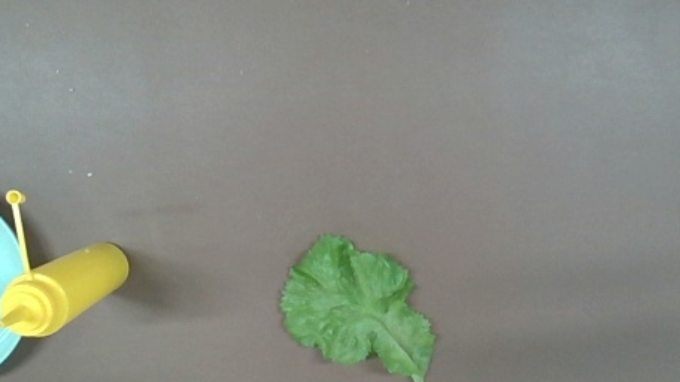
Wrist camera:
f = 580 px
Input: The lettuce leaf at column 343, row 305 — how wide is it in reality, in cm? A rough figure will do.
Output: 14 cm.
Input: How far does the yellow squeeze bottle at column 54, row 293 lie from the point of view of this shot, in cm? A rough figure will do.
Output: 41 cm.
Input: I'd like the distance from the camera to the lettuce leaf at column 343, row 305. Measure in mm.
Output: 541 mm.
